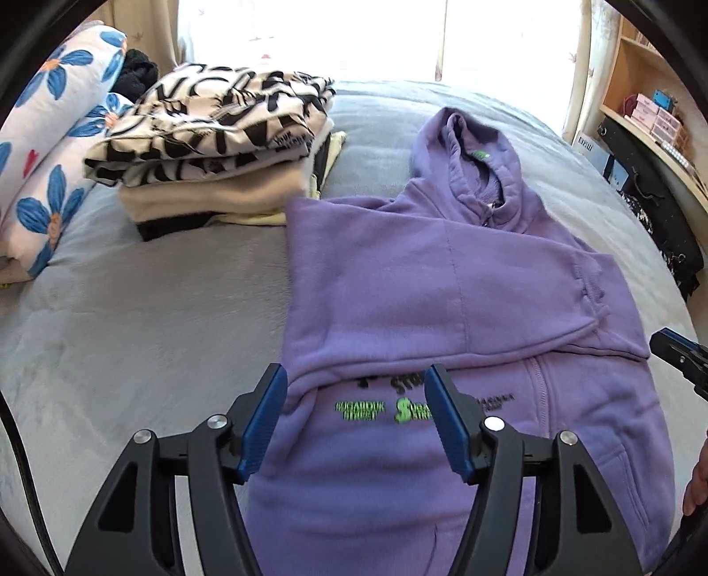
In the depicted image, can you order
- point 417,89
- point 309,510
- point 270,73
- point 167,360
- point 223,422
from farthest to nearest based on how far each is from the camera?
point 417,89
point 270,73
point 167,360
point 309,510
point 223,422

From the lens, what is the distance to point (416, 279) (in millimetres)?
239

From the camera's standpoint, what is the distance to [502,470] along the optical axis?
0.053m

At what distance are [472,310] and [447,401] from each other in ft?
0.525

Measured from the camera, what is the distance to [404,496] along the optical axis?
136 mm

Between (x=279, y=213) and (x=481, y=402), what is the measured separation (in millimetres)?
289

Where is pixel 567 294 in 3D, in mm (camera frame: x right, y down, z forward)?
(248, -8, 244)

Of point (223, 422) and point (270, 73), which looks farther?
point (270, 73)

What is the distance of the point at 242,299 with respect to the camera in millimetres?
229

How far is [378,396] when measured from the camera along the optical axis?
0.582 feet

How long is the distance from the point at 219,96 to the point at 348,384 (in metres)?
0.325

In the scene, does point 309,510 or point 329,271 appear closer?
point 309,510

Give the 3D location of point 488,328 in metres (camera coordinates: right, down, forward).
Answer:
(0.119, 0.024, 0.217)

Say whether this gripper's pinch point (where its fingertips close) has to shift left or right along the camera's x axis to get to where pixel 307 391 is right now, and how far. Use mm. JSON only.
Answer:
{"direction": "left", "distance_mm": 30}

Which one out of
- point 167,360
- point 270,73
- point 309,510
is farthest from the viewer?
point 270,73

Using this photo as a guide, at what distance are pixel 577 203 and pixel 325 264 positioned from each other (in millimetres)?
529

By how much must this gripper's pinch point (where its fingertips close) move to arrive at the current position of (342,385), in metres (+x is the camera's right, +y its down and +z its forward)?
(-0.007, 0.023, 0.051)

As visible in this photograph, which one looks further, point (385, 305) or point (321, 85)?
point (321, 85)

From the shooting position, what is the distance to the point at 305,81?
256 mm

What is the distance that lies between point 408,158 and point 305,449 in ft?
1.356

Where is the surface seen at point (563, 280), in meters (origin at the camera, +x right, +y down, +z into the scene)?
(0.254, -0.025, 0.256)

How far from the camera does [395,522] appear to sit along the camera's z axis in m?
0.126

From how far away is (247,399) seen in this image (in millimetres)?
85

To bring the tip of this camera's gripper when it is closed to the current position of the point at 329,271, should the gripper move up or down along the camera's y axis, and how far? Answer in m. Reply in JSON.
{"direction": "up", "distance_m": 0.061}

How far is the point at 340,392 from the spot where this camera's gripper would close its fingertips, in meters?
0.055

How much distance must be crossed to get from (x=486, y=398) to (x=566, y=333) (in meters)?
0.128

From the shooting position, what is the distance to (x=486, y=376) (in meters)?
0.192
